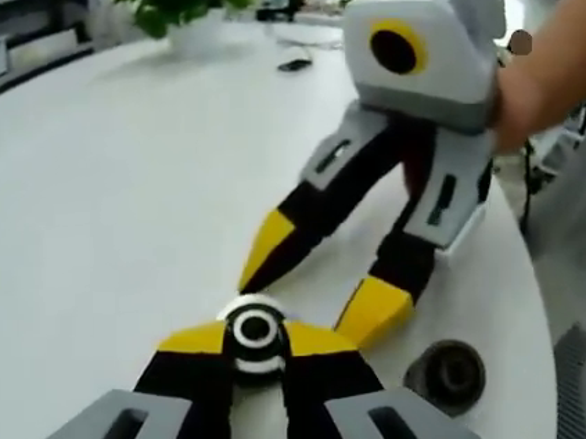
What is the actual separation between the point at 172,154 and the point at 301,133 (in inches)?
5.52

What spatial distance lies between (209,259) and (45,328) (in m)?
0.12

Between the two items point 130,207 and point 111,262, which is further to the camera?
point 130,207

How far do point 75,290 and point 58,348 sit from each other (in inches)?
1.66

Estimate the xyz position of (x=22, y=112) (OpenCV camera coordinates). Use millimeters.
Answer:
(-524, -196, 367)

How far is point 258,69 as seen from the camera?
52.7 cm

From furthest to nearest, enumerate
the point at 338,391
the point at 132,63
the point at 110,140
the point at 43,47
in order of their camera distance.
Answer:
1. the point at 43,47
2. the point at 132,63
3. the point at 110,140
4. the point at 338,391

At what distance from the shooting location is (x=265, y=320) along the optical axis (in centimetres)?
12.7

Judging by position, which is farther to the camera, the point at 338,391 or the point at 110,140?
the point at 110,140

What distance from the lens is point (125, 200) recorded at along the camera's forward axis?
211 millimetres

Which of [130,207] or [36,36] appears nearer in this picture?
[130,207]

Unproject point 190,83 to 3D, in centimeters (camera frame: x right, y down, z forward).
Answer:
(-17.4, -23.4, 45.0)

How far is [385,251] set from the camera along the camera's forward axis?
0.402 ft

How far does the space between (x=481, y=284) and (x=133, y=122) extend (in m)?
0.40

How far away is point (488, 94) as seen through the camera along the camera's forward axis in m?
0.10

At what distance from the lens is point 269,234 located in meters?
0.16

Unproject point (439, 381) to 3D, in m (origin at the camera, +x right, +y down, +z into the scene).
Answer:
(0.069, 0.075, 0.109)

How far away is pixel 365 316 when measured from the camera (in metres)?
0.12

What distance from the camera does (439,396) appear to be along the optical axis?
104 millimetres

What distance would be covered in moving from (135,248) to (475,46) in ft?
0.74

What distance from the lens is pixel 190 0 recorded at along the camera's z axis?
0.50 m

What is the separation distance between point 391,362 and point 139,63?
80.6 centimetres

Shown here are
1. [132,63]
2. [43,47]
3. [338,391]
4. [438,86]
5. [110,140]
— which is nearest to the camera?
[338,391]
